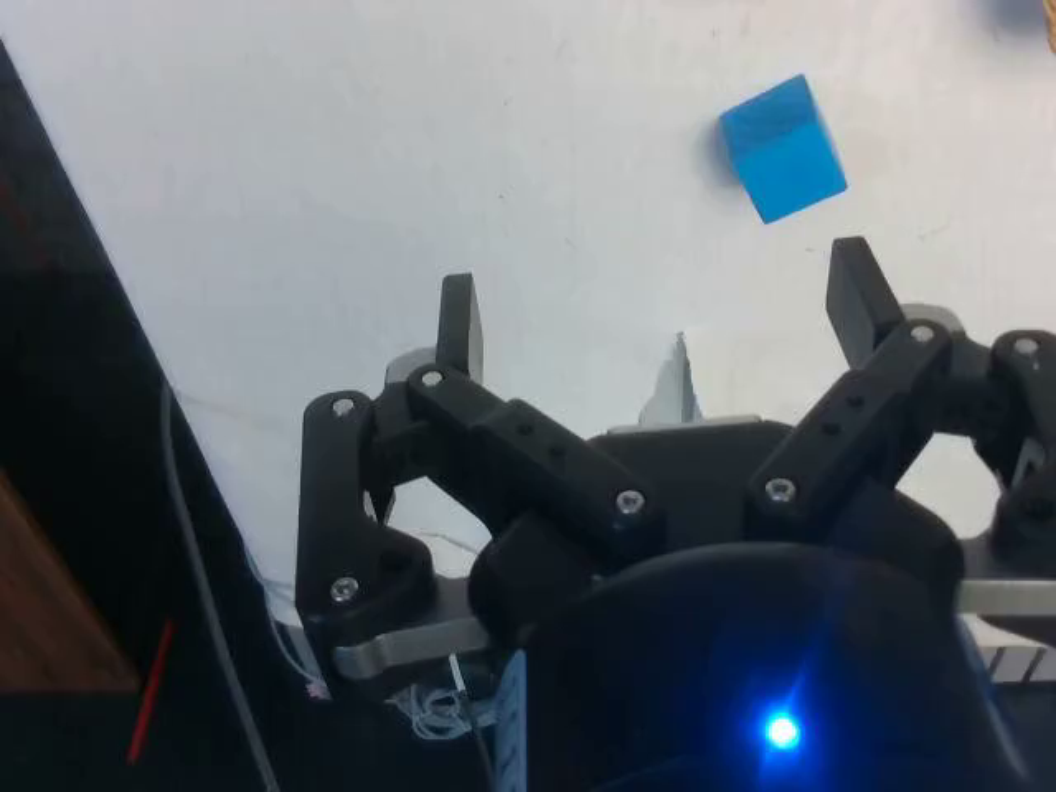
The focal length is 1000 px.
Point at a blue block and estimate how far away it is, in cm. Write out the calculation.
Pixel: (776, 132)
Endpoints: (758, 96), (805, 207)
Size in the image = sqrt((805 - 758)^2 + (207 - 96)^2) = 121 px
Actual size ≈ 6.7 cm
Distance from the camera = focal length * actual size / size in the image = 1000 * 6.7 / 121 = 55.4 cm
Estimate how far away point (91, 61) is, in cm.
55.8
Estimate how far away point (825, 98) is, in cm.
56.7
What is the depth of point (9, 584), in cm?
101.1
